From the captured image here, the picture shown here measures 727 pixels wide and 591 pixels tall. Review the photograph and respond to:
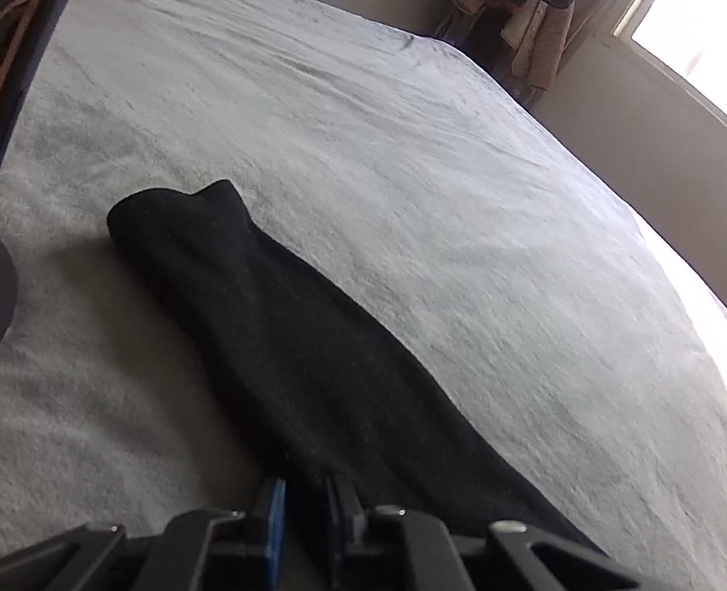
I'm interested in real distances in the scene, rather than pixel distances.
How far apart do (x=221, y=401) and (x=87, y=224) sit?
0.316 ft

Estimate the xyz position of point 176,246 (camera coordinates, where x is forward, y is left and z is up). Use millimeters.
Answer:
(196, 68, 19)

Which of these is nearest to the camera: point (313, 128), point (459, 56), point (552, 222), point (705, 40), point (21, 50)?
point (21, 50)

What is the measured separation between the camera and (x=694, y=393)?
1.575ft

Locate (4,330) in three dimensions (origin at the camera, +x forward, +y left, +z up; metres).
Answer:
(0.145, 0.110, -0.008)

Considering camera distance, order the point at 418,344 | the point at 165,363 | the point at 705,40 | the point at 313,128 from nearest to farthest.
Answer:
the point at 165,363
the point at 418,344
the point at 313,128
the point at 705,40

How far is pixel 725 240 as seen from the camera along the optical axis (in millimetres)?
1937

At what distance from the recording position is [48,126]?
23.9 cm

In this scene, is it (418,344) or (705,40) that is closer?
(418,344)

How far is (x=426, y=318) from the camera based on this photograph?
28.0 cm

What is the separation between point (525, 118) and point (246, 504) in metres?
1.302

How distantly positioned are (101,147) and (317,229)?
120 millimetres

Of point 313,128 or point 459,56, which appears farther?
point 459,56

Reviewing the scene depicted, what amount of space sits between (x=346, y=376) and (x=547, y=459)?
0.123m

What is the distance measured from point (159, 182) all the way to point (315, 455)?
6.35 inches

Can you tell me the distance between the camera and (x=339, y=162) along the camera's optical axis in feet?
1.254

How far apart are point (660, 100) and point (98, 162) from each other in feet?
7.771

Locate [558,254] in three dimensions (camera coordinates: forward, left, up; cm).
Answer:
(51.7, -19.0, 4.3)

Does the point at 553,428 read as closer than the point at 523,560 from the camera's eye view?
No

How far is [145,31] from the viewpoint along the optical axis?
0.413 m

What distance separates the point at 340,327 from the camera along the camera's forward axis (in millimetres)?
210

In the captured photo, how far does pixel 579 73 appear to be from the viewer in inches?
84.57

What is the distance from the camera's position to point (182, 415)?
0.158 meters
